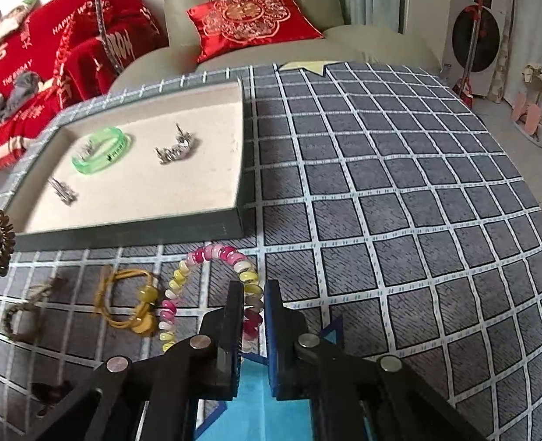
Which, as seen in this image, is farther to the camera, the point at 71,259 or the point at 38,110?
the point at 38,110

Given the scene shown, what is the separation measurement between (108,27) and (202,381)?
1.414m

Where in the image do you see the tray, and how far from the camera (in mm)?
(171, 225), 178 mm

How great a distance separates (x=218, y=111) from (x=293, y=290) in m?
0.240

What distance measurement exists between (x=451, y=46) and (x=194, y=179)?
5.824 ft

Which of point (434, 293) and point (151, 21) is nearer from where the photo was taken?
point (434, 293)

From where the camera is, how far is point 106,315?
0.156 metres

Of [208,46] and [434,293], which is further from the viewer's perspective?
[208,46]

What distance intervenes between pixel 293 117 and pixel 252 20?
69.5 centimetres

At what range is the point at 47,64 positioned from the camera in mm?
944

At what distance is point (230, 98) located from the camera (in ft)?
1.026

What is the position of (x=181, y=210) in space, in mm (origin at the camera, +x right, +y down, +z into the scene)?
(-74, -8, 216)

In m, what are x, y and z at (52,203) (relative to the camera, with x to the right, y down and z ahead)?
(-0.256, -0.021, 0.240)

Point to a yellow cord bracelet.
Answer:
(127, 302)

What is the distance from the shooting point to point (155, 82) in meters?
0.410

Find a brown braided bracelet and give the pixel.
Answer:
(26,313)

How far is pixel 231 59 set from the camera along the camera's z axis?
0.676m

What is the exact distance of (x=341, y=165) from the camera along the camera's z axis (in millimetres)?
237

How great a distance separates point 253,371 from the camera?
0.463 feet

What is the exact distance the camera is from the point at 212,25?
0.730m
